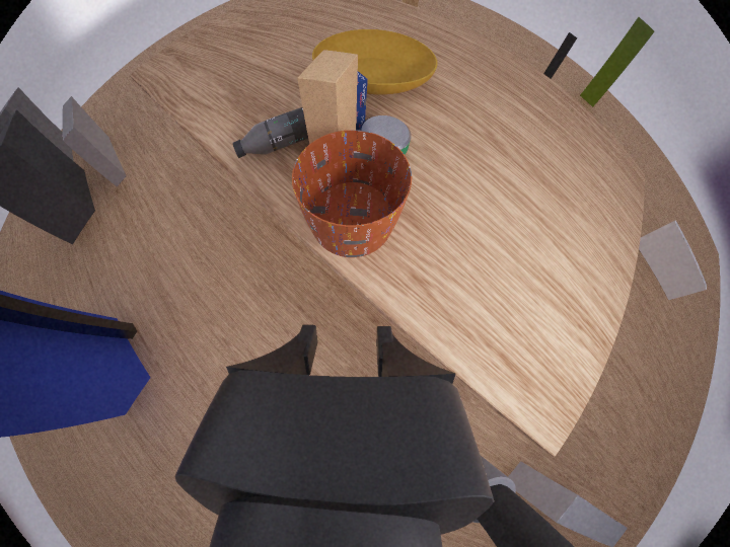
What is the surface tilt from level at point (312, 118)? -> about 90°
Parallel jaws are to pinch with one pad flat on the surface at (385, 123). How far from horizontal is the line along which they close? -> about 90°
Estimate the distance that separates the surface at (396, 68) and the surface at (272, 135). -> about 34.6 cm
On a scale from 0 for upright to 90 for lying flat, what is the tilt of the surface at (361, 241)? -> about 2°
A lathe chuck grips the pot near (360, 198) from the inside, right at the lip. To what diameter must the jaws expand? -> about 12.7 cm
